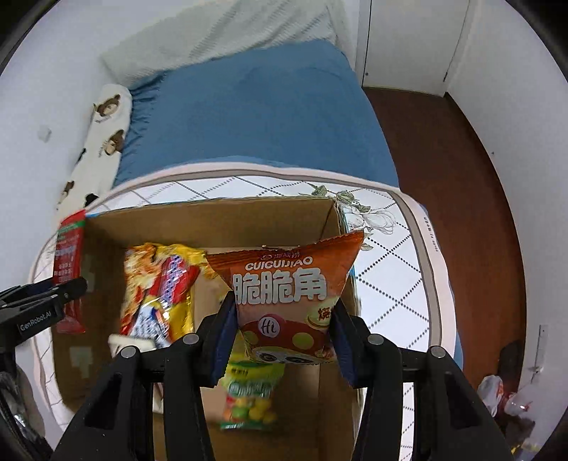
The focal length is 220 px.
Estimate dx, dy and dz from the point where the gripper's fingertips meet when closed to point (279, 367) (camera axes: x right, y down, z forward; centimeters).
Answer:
(-0.4, 9.4, 6.5)

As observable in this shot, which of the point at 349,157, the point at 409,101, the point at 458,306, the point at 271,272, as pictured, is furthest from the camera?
the point at 409,101

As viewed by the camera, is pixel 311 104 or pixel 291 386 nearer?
pixel 291 386

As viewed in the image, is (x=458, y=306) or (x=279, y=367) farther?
(x=458, y=306)

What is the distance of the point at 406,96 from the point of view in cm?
126.8

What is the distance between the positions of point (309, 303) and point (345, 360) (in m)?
0.030

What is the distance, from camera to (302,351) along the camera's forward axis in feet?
0.332

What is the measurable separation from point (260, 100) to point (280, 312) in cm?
92.5

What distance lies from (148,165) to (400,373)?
1002mm

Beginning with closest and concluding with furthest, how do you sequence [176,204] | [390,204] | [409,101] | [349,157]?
[176,204], [390,204], [349,157], [409,101]

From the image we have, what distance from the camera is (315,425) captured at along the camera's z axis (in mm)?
182

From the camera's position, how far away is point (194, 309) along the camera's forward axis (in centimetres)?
24.1

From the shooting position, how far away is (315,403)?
19.4 centimetres

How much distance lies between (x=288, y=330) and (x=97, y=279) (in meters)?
0.268

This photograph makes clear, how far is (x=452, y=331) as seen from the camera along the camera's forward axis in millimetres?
220

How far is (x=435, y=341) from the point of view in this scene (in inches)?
8.54

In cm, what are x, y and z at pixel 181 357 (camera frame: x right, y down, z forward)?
(-3.5, 4.1, 6.3)

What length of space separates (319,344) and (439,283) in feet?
0.840

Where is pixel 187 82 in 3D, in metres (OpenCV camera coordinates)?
(-0.515, -0.848, 0.887)

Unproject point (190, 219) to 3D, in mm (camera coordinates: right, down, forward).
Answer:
(-90, -19, 200)

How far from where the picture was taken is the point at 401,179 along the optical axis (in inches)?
42.04

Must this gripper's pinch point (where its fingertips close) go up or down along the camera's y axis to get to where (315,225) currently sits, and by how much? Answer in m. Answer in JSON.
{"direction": "up", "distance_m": 0.049}

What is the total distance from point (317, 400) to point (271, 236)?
0.632 feet

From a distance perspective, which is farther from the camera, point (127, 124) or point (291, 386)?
point (127, 124)

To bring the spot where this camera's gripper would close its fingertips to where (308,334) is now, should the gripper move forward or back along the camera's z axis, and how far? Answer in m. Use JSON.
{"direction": "back", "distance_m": 0.033}

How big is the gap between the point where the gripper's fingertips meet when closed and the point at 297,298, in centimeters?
3.6

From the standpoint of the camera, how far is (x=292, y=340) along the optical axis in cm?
9.8
